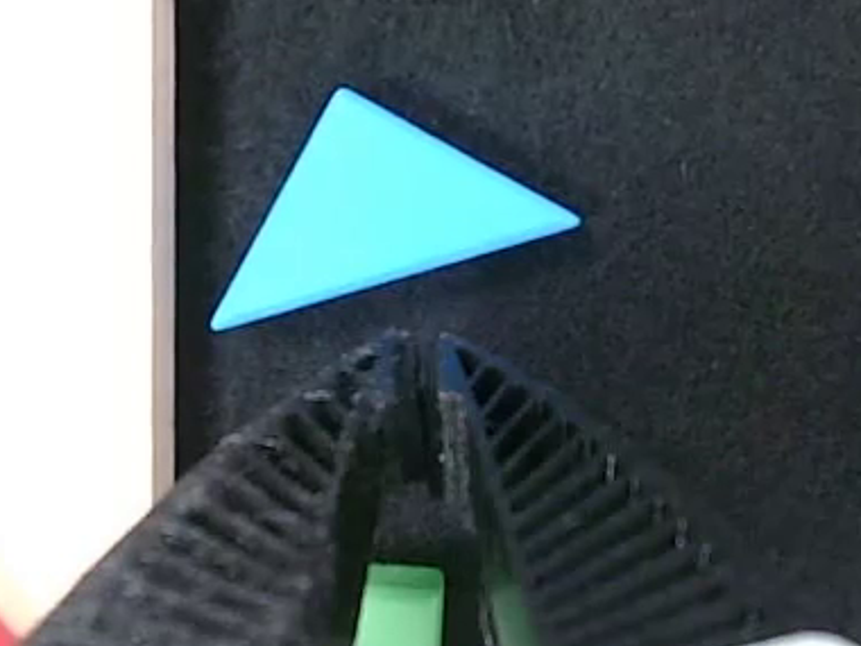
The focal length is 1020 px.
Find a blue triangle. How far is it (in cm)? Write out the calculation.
Location: (379, 205)
Endpoints: (341, 88), (396, 278)
Size in pixels = √((396 - 341)² + (278 - 88)²) = 198 px
Real size ≈ 2.4 cm
Distance from the camera = focal length · real size / size in pixels = 1020 · 2.4 / 198 = 12.4 cm
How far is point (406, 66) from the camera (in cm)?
13.3
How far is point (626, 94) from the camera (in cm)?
13.3
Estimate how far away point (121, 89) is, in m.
0.129
